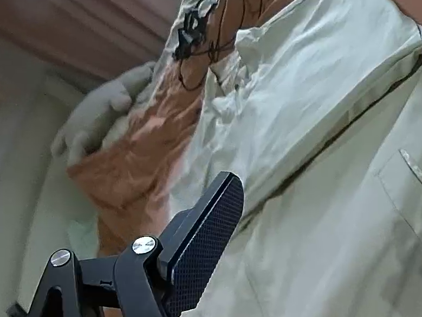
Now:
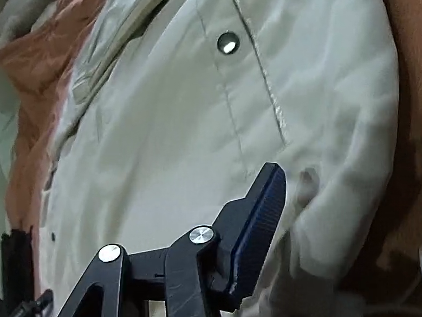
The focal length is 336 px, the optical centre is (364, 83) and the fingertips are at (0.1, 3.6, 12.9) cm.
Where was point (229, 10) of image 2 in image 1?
out of view
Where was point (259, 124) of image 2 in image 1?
out of view
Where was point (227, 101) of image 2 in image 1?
out of view
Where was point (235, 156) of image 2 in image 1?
out of view
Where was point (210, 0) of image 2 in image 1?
[409, 201]
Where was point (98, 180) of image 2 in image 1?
out of view
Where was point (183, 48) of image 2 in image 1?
[394, 247]
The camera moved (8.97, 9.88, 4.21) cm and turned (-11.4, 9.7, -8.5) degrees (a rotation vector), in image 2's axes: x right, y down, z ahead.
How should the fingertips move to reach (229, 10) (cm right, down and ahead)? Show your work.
In image 1: out of view, so can't triangulate
Depth ≈ 21.1 cm
Right of the camera ≈ -9.1 cm
Down from the camera ≈ -5.0 cm
From the fingertips = (right, down, depth) - fingertips = (-9.1, -5.0, 21.1) - (0.1, 3.6, 12.9) = (-9.2, -8.6, 8.2) cm
If I closed now, would that point be between the fingertips? no
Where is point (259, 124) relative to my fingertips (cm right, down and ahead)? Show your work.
In image 1: out of view, so can't triangulate
Depth ≈ 16.3 cm
Right of the camera ≈ -5.3 cm
Down from the camera ≈ 2.0 cm
From the fingertips = (right, down, depth) - fingertips = (-5.3, 2.0, 16.3) - (0.1, 3.6, 12.9) = (-5.4, -1.6, 3.4) cm
If I closed now, would that point be between the fingertips? no
